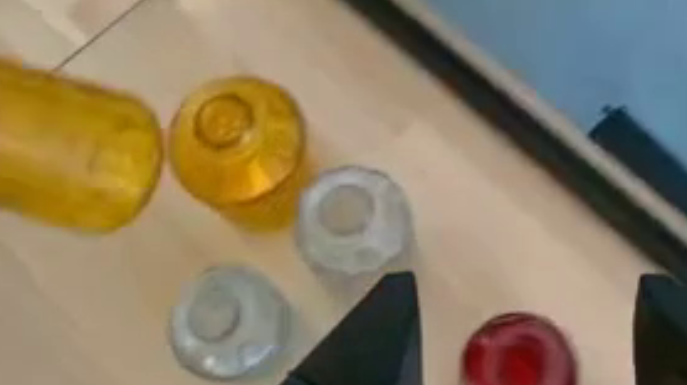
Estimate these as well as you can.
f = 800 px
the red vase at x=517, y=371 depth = 32.9 centimetres
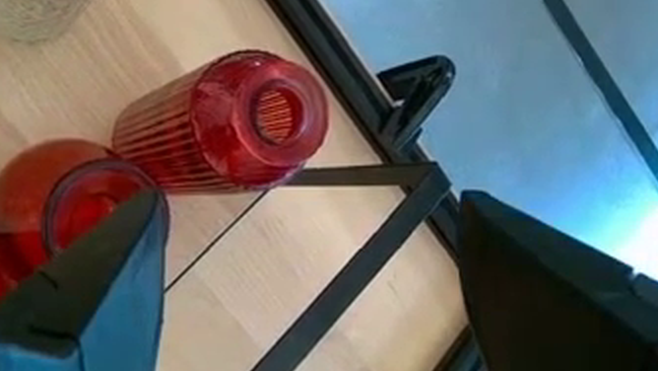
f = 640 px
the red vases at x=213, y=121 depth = 21.0 centimetres
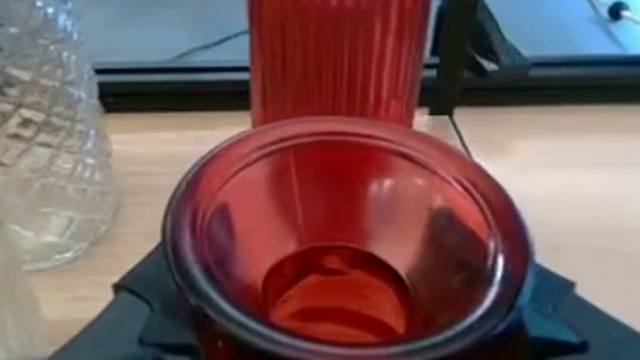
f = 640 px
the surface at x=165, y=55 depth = 193.1 centimetres
